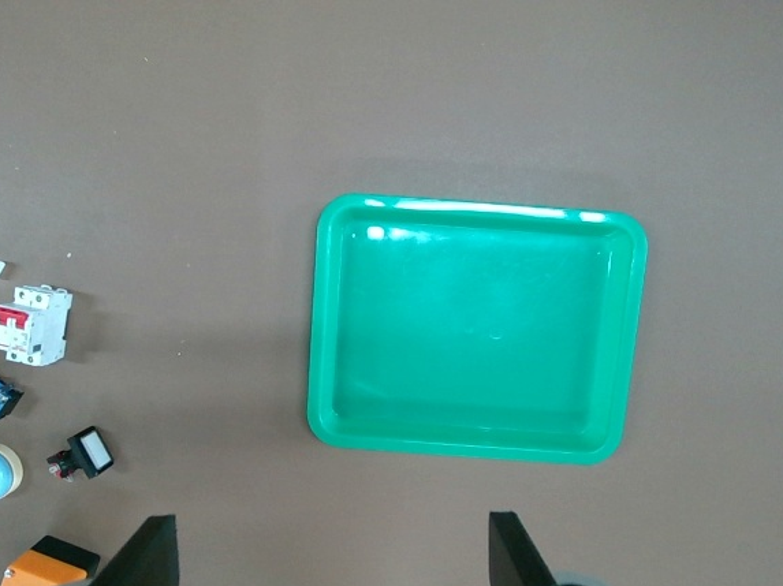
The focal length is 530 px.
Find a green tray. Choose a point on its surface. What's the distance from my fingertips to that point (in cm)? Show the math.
Where the fingertips would meet: pixel (333, 522), depth ≈ 16.4 cm
Green tray: pixel (476, 324), depth ≈ 56.8 cm
Forward = object depth - fingertip depth = 56.8 - 16.4 = 40.4 cm
Right of the fingertips ≈ 12.7 cm
Down from the fingertips ≈ -6.6 cm
Distance = sqrt(forward^2 + right^2 + down^2) = sqrt(40.4^2 + 12.7^2 + (-6.6)^2) = 42.9 cm
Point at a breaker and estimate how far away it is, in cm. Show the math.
Position in the image: (29, 324)
Edge pixels: (25, 364), (36, 287)
Span in the image = sqrt((36 - 25)^2 + (364 - 287)^2) = 78 px
Actual span ≈ 8.0 cm
Distance = focal length * actual span / span in the image = 530 * 8.0 / 78 = 54.4 cm
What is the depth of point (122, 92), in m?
0.544
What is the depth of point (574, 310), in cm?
56.3
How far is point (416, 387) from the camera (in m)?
0.578
